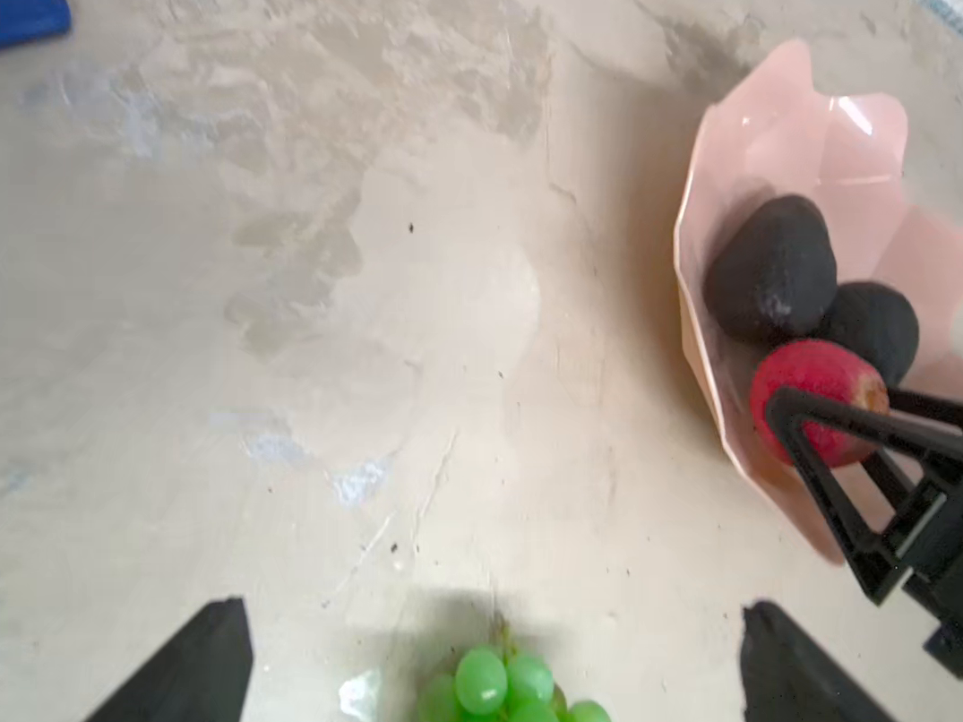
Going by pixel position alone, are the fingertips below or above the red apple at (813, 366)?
Below
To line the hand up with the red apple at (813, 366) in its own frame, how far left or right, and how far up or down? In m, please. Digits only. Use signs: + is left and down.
-0.148, 0.062
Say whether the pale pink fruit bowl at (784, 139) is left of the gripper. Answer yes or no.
No
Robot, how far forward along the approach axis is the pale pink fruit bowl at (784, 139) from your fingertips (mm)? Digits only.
294
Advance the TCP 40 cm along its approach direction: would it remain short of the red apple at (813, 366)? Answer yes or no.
No
